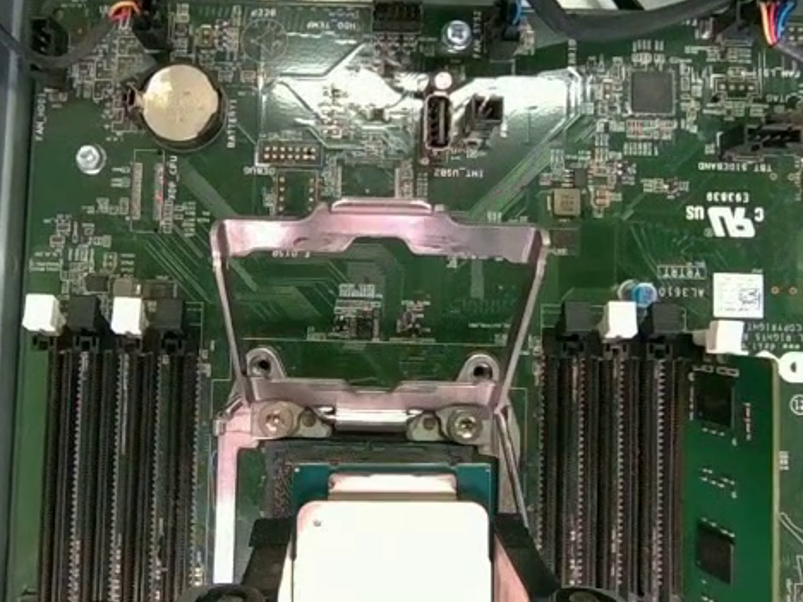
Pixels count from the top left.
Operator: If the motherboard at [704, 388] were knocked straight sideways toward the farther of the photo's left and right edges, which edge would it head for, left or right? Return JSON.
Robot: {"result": "left"}
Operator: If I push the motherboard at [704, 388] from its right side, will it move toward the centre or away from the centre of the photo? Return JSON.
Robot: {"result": "toward the centre"}
